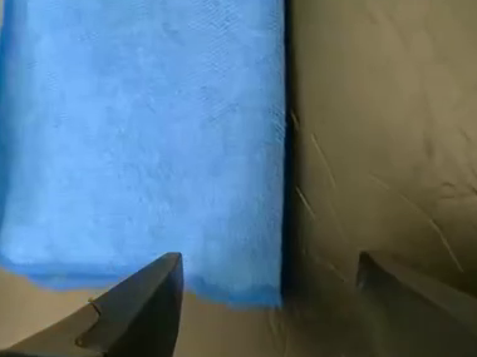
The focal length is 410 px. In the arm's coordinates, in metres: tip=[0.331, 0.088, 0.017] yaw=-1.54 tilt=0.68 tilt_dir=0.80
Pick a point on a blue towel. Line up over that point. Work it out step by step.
Blue towel: at (134, 170)
Where the gripper would land: (295, 264)
Error right in the image: about -0.060 m
Error up in the image: about 0.034 m
Image right, in the arm's axes = (cos(yaw), sin(yaw)) = (cos(-1.54), sin(-1.54)) = (0.031, -1.000)
Image up, in the arm's axes = (-sin(yaw), cos(yaw)) = (1.000, 0.031)
Move = error right * image right + error up * image up = -0.060 * (0.031, -1.000) + 0.034 * (1.000, 0.031) = (0.032, 0.061) m
Target = tip + move = (0.331, 0.088) + (0.032, 0.061) = (0.363, 0.149) m
Length of the move = sqrt(0.032^2 + 0.061^2) = 0.069 m
Lined up before moving (within 0.02 m)? 0.069 >= 0.02, so no
